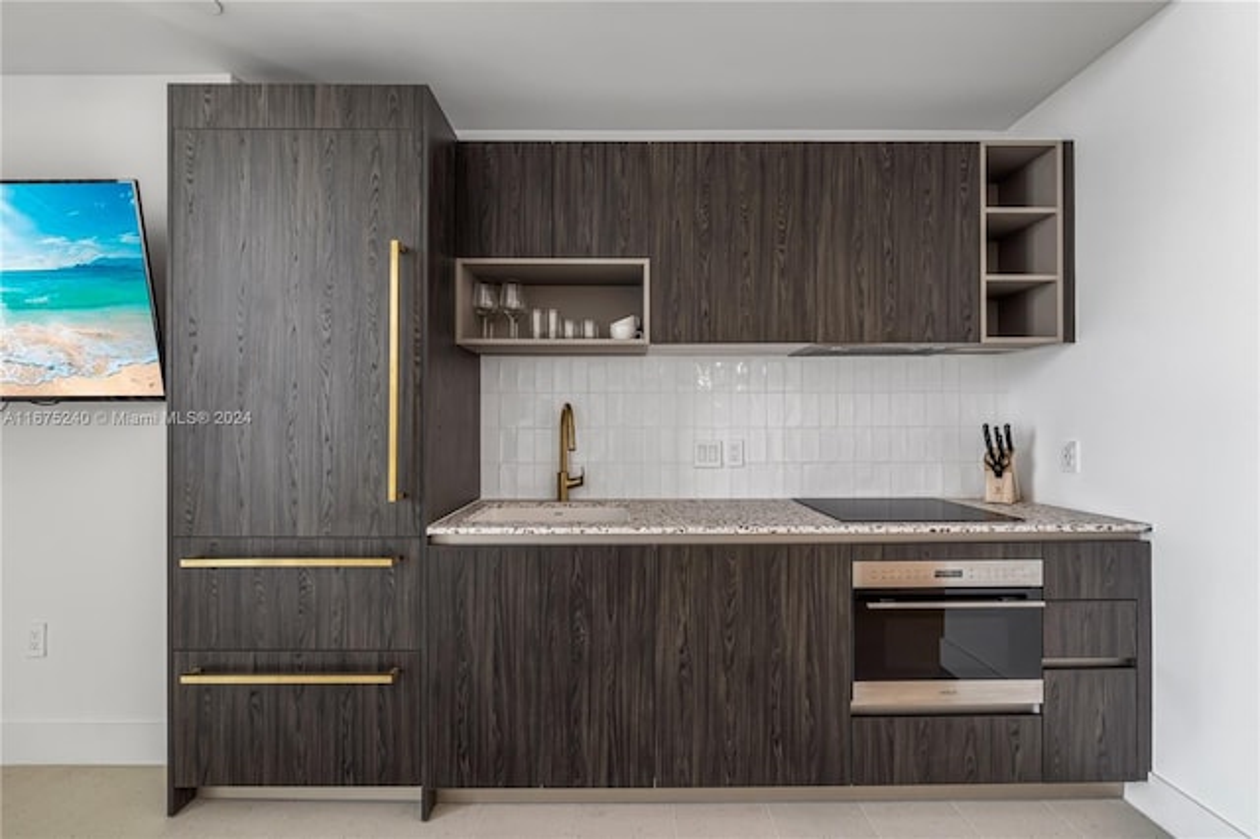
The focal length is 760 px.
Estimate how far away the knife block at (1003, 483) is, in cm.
280.5
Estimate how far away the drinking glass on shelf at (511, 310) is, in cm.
264.5
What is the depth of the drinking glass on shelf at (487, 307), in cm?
263.9
